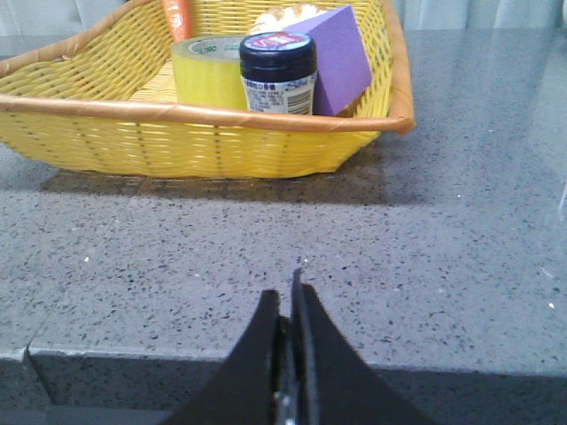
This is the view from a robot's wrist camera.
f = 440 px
- how far is the tape @ [205, 61] off the gripper centerline, left or right?
[1] 0.06 meters left [2] 0.06 meters right
- [1]
- What's the approach distance from the fingertips to the dark-lidded jar @ [278, 61]?
[1] 0.09 meters [2] 0.17 meters [3] 0.05 meters
- [2]
- How do I reposition the tool tip sideways and up or down so it's aimed at the yellow basket @ [89, 104]?
[1] 0.11 meters left, then 0.04 meters up [2] 0.11 meters right, then 0.04 meters up [3] 0.11 meters left, then 0.04 meters down [4] 0.11 meters right, then 0.04 meters down
- [1]
